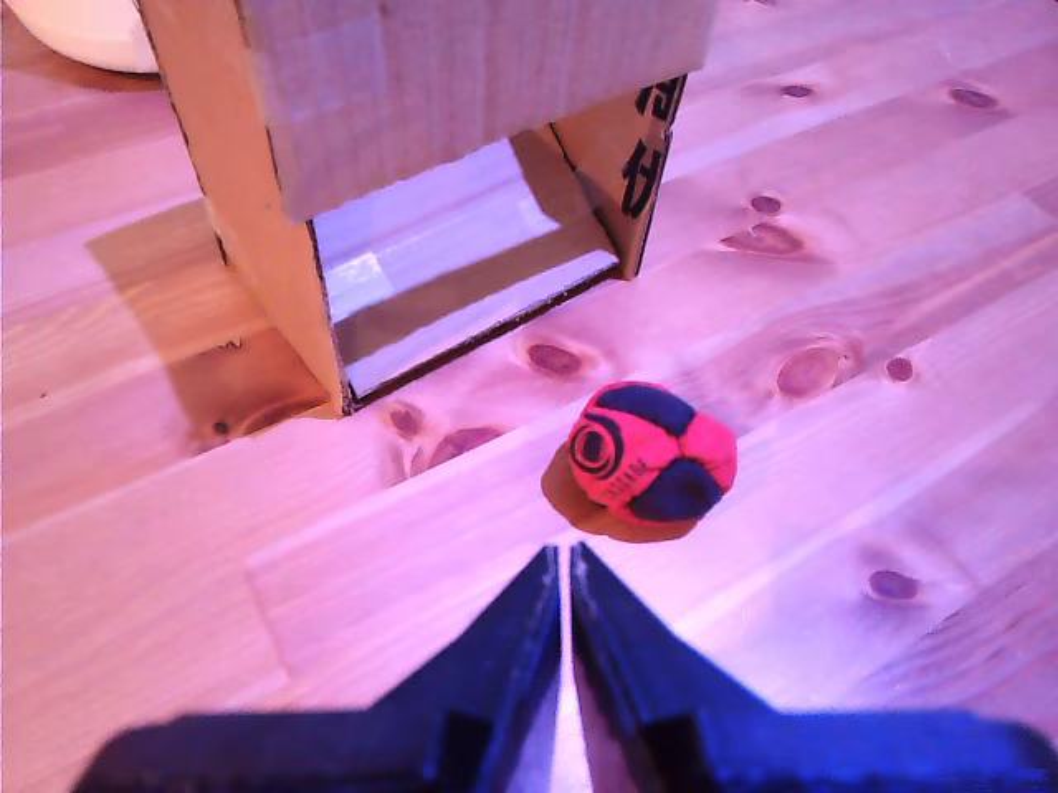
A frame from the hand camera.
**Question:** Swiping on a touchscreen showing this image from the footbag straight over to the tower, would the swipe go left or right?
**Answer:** left

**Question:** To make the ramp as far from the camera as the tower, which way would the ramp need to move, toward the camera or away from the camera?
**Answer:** toward the camera

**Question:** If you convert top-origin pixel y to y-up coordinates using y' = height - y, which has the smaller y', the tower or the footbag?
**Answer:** the footbag

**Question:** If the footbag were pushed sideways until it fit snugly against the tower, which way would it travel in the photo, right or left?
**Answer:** left

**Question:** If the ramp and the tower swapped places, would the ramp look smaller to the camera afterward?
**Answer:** no

